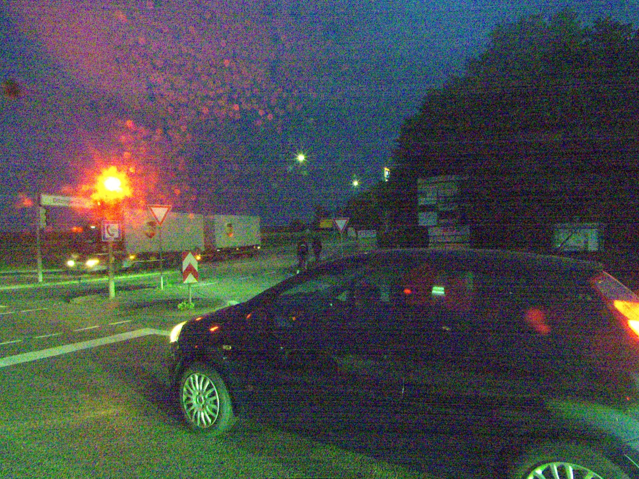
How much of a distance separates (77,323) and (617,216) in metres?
22.9

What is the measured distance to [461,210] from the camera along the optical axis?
82.6 ft

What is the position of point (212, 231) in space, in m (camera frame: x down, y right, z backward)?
(-0.69, -9.26, -33.71)

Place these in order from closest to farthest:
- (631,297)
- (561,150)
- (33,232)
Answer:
(631,297)
(33,232)
(561,150)

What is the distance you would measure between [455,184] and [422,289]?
24.1 meters

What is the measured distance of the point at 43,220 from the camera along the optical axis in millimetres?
16916

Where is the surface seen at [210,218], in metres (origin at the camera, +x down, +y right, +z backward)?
(-1.76, -9.47, -33.74)

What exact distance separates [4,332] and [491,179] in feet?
67.3

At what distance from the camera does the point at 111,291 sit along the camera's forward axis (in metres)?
13.5

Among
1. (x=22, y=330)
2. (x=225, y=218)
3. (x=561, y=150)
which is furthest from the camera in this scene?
(x=225, y=218)

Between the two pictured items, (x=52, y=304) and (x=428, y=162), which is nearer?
(x=52, y=304)

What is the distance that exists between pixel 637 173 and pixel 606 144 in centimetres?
198

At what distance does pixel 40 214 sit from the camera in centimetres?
1685

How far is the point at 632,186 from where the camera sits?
18.5 m

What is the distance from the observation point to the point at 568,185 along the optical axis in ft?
58.8

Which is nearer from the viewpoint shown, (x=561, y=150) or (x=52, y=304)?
(x=52, y=304)

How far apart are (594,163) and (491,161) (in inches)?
225

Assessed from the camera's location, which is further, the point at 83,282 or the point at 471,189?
the point at 471,189

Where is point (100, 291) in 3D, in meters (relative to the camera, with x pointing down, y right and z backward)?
(1.79, -7.87, -13.82)

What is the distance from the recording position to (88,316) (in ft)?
28.6

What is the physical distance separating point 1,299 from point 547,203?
21.8 metres

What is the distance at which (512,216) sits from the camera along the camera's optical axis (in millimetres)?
20996

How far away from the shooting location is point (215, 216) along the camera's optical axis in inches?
1322
